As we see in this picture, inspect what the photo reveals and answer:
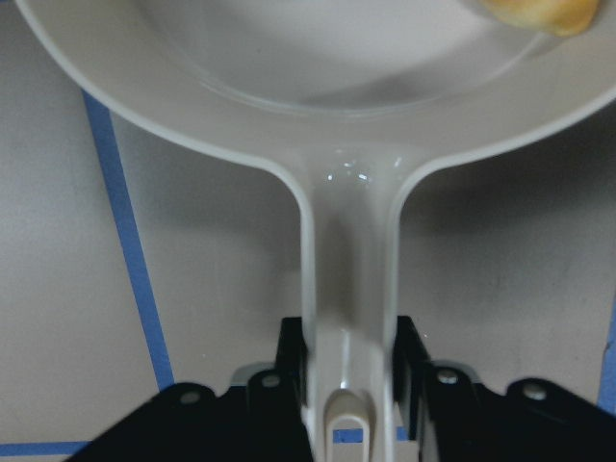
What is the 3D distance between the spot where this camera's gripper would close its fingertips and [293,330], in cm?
2.6

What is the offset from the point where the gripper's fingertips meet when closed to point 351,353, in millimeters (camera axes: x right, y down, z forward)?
(1, 3, -7)

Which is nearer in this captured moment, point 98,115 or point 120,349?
point 98,115

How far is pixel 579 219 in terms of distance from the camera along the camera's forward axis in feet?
0.681

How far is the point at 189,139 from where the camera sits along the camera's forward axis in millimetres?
140

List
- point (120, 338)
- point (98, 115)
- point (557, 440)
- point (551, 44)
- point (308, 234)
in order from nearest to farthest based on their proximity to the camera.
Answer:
1. point (557, 440)
2. point (308, 234)
3. point (551, 44)
4. point (98, 115)
5. point (120, 338)

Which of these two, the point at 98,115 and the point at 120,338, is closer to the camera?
the point at 98,115

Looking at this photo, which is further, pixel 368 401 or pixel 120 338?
pixel 120 338

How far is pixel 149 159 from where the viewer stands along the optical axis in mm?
200

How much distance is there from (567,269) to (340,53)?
14.8 cm

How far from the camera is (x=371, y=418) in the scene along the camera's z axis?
14.8 cm

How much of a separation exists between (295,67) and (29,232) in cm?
14.7

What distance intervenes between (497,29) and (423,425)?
0.150 meters

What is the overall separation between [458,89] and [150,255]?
0.517 ft

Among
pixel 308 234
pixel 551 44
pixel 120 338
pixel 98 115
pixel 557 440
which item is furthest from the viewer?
pixel 120 338

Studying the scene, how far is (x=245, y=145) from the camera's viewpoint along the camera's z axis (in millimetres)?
149

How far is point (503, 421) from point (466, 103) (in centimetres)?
12.3

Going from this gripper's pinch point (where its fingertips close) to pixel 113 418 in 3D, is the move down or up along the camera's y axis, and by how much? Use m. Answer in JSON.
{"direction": "down", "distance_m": 0.067}

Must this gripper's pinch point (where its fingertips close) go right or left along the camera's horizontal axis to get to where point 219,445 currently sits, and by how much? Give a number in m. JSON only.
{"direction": "left", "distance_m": 0.033}

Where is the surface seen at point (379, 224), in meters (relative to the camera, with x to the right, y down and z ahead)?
(0.021, -0.002, 0.149)

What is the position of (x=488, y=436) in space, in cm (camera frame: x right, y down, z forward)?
(3.1, 3.7, 8.0)

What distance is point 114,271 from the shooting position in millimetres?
220

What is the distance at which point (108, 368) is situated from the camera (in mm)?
239

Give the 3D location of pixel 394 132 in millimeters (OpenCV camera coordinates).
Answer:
(29, -37, 169)

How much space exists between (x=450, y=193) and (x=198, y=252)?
12.1 centimetres

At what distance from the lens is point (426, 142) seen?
151 millimetres

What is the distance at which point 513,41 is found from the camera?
17.7 centimetres
